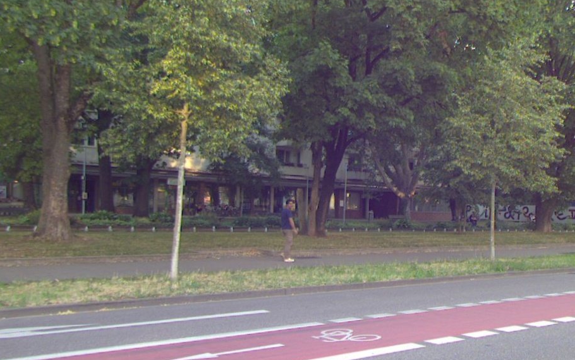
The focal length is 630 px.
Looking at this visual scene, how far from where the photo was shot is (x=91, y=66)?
12803 mm

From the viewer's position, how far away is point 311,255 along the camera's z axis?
19.2 metres

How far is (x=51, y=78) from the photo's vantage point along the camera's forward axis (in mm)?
19110

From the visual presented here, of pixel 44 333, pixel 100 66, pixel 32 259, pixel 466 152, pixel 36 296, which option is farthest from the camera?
pixel 466 152

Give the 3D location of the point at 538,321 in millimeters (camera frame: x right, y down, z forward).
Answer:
(3602, 1945, 8628)

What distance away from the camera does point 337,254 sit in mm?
19868

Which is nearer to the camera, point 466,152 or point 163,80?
point 163,80

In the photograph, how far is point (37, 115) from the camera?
21.4m

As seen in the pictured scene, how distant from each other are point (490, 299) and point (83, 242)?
38.4ft

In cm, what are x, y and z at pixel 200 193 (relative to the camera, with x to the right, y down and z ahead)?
(-772, 126, 5760)

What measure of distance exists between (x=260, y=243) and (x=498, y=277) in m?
7.85

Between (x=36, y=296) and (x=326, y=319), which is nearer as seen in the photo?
(x=326, y=319)

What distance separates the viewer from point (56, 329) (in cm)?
835

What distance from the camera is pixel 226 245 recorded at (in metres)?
19.6

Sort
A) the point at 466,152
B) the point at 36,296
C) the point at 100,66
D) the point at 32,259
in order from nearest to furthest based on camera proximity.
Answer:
the point at 36,296 → the point at 100,66 → the point at 32,259 → the point at 466,152

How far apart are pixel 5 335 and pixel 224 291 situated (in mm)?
4321

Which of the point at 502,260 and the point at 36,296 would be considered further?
the point at 502,260

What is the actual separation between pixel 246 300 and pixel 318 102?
1157cm

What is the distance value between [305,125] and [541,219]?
18.5m

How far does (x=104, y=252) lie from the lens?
16811 millimetres

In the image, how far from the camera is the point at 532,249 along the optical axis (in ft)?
79.0

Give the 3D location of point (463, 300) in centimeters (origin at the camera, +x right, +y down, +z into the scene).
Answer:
(320, 210, 1105)

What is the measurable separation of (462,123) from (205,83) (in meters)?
8.39
